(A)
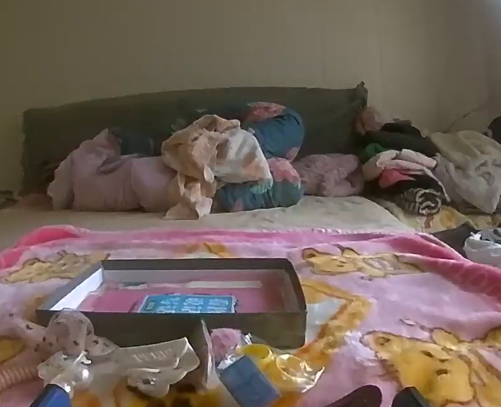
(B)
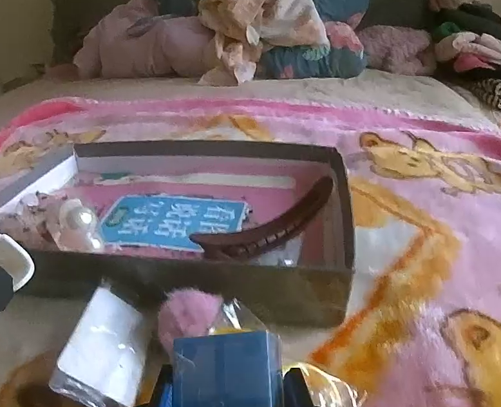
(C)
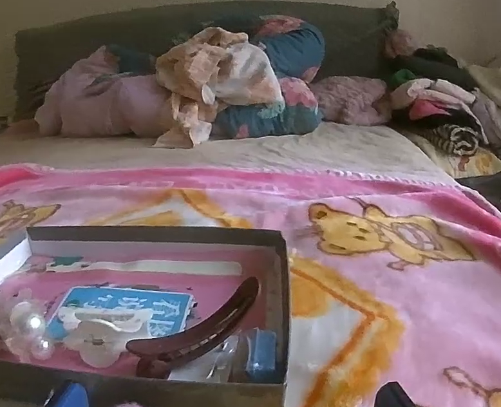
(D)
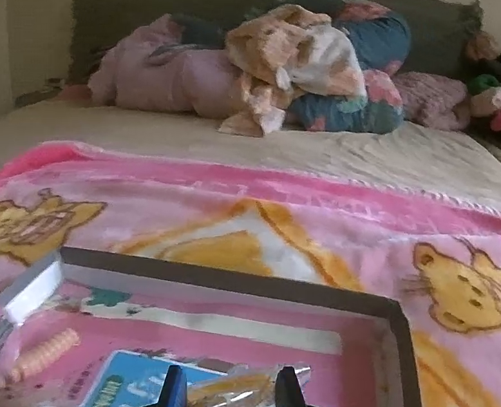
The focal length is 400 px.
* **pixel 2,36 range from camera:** 2.3 m
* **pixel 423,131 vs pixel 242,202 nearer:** pixel 242,202
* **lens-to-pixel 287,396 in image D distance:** 0.1 m
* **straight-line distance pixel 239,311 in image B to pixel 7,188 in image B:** 0.3 m
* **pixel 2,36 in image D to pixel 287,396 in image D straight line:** 3.1 m
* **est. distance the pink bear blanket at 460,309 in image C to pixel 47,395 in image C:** 0.4 m
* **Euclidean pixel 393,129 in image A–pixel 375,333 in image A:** 1.9 m
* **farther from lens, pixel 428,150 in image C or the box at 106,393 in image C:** pixel 428,150 in image C
